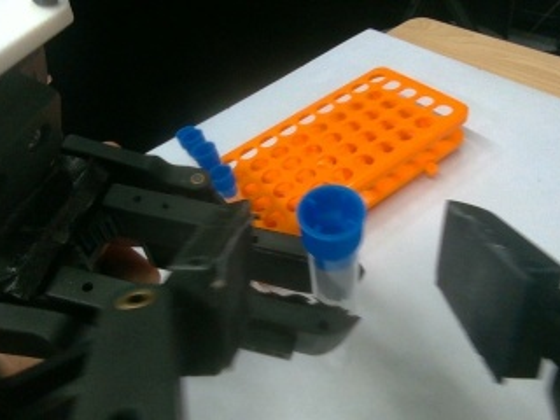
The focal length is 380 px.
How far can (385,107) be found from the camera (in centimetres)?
36.3

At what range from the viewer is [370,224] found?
1.080 ft

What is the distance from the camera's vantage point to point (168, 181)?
0.481 ft

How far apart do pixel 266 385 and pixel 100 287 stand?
18.0 cm

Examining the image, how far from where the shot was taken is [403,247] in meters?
0.305

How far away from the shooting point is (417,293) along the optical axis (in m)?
0.276

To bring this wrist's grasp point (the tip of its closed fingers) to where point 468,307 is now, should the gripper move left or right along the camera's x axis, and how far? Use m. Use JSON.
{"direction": "right", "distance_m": 0.026}

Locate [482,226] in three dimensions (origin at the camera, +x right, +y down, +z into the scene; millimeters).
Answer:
(45, 4, 81)

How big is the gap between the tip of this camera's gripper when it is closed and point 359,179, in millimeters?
197

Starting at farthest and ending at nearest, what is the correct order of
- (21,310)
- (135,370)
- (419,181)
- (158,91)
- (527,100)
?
1. (158,91)
2. (527,100)
3. (419,181)
4. (21,310)
5. (135,370)

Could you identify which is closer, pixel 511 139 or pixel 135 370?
pixel 135 370

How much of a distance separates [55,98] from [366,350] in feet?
0.756

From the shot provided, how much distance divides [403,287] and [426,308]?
0.023m

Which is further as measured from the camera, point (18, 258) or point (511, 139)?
point (511, 139)

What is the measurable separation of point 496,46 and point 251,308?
52.9 centimetres

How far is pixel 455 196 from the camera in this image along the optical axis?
1.055 feet

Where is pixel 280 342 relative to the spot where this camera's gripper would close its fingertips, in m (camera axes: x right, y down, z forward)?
(-0.017, 0.035, 0.008)

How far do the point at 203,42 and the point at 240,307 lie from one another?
87.5 centimetres

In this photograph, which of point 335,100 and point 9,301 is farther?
point 335,100

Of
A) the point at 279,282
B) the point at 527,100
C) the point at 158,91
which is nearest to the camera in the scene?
the point at 279,282

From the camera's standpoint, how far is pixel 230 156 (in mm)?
366

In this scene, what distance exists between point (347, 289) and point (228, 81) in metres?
0.892

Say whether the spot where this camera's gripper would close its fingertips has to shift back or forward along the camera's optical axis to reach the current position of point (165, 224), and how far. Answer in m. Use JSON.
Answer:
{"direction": "forward", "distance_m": 0.031}

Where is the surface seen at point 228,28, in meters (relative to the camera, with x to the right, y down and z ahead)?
(-0.117, -0.417, 0.884)

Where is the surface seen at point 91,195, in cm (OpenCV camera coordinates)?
(-6.6, -0.5, 14.0)

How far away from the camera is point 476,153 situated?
1.137 ft

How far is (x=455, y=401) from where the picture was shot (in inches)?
8.82
